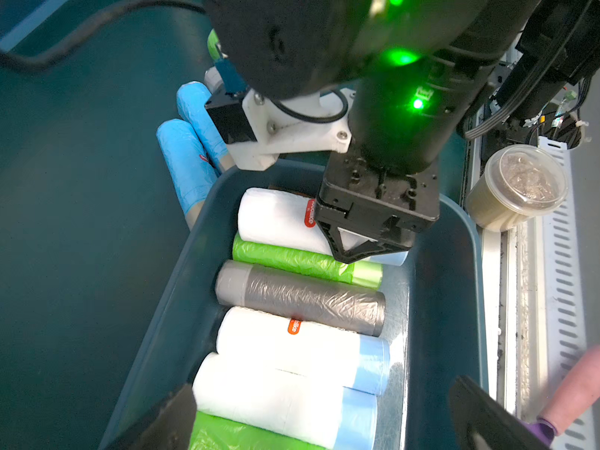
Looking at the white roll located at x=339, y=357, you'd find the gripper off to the left in this shot.
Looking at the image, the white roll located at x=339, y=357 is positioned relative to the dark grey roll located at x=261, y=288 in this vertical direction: down.
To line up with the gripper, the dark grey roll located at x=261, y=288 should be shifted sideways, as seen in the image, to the right.
